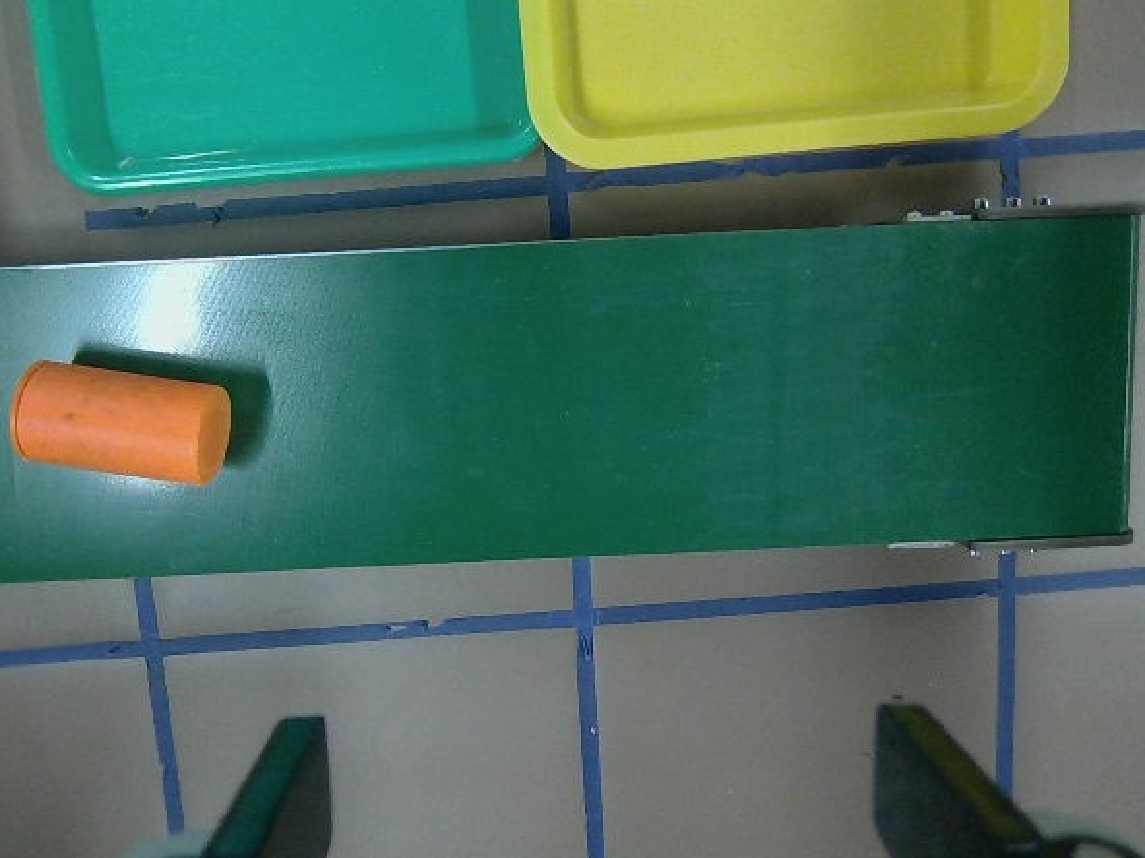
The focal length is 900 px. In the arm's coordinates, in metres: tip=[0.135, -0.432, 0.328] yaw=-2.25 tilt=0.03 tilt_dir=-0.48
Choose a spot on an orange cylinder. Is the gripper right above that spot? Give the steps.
Orange cylinder: at (84, 417)
Going straight down, the gripper lands at: (559, 483)
Offset right in the image: about -0.210 m
Offset up in the image: about 0.037 m
Image right, in the arm's axes = (cos(yaw), sin(yaw)) = (cos(-2.25), sin(-2.25)) = (-0.628, -0.778)
Image up, in the arm's axes = (-sin(yaw), cos(yaw)) = (0.778, -0.628)
Move = offset right * image right + offset up * image up = -0.210 * (-0.628, -0.778) + 0.037 * (0.778, -0.628) = (0.161, 0.140) m
Goal = tip + move = (0.135, -0.432) + (0.161, 0.140) = (0.296, -0.292) m
Length of the move = sqrt(0.161^2 + 0.140^2) = 0.213 m
Lined up (within 0.02 m)? 0.213 >= 0.02, so no
